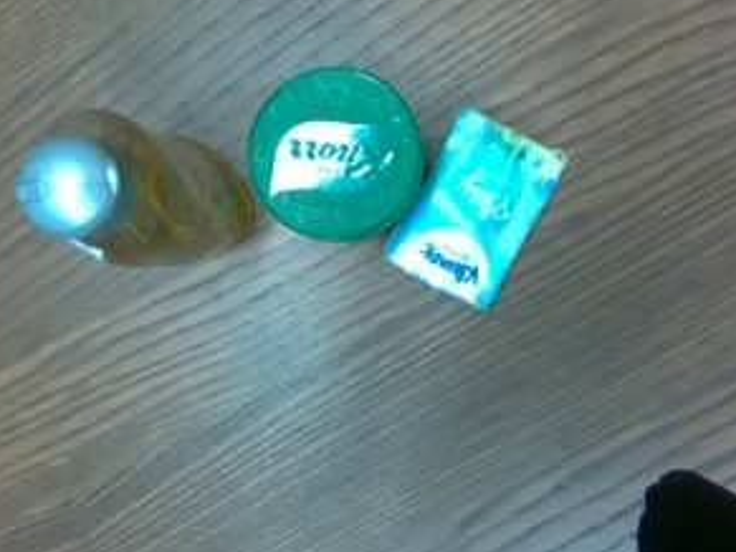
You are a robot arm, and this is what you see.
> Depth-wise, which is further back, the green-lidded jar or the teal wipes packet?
the teal wipes packet
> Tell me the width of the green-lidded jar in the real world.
64 mm
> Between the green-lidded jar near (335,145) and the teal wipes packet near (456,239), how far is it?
86 mm
